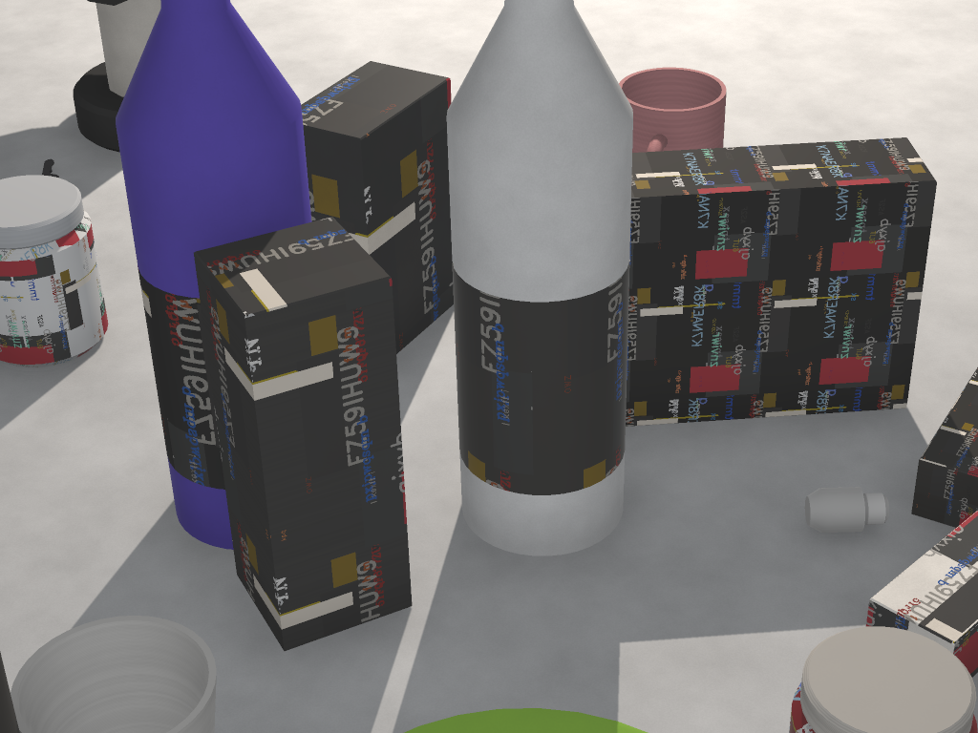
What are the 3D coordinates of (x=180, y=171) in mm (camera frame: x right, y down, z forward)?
(-142, -90, 776)

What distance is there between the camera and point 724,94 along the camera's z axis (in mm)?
1103

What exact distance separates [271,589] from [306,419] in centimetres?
10.0

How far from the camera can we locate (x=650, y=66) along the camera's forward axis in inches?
56.20

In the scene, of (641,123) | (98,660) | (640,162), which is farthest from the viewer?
(641,123)

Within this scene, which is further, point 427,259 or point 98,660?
point 427,259

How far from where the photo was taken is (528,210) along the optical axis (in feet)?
2.55

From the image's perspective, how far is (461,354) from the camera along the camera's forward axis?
2.788 ft

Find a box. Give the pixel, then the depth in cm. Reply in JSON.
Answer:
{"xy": [775, 280], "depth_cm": 93.7}

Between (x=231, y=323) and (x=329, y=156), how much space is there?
0.25 meters

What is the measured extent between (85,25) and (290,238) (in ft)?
2.76

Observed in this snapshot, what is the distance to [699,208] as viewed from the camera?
0.91 metres

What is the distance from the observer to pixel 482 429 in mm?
858

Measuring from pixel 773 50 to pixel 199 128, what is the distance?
31.32 inches

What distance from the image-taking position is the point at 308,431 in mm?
770

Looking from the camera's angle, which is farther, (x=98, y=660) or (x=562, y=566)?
(x=562, y=566)

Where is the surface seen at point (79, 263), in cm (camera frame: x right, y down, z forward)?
(-24.9, -6.3, 103.0)

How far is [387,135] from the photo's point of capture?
3.205 ft
